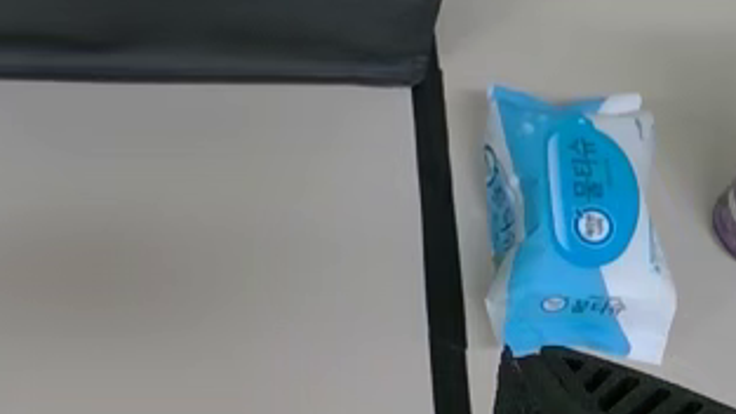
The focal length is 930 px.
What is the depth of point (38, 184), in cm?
50.9
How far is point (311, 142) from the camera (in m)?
0.525
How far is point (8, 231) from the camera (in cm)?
49.6
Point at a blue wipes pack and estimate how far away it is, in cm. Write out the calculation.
Location: (584, 281)
Edge pixels: (491, 226), (651, 223)
Span in pixels = √((651 - 491)² + (226 - 223)²) = 160 px
Physical span ≈ 7.8 cm
Distance from the camera = focal length × physical span / span in pixels = 930 × 7.8 / 160 = 45.3 cm
